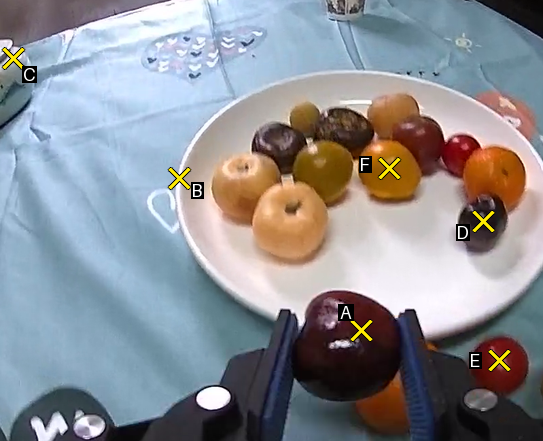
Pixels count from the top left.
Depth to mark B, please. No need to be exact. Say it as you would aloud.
Two hundred seventy-two millimetres.
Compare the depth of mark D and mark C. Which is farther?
Mark C.
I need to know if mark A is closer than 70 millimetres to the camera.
No.
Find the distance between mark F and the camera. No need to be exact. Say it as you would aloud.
Two hundred sixty-one millimetres.
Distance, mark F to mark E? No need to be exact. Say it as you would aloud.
One hundred forty millimetres.
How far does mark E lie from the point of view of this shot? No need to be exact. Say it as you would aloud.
One hundred seventy-three millimetres.
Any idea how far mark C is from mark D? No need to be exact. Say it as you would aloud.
Five hundred thirty-five millimetres.
